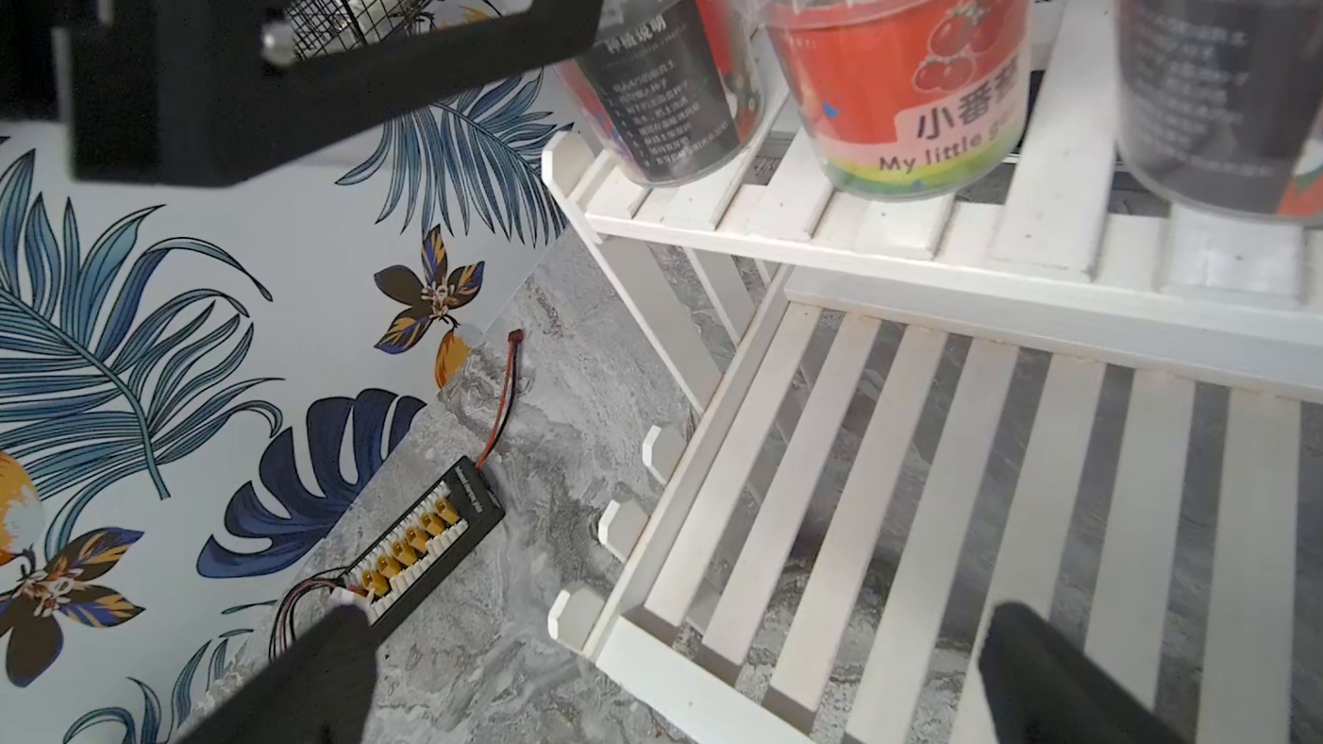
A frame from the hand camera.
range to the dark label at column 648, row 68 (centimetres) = 17.1
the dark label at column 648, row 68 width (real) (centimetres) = 3.5
